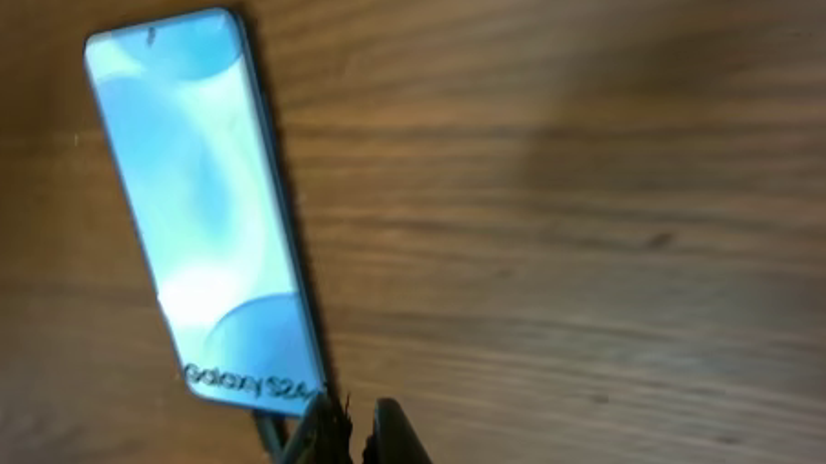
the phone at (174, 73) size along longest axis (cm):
15.5
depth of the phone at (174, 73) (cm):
20.4
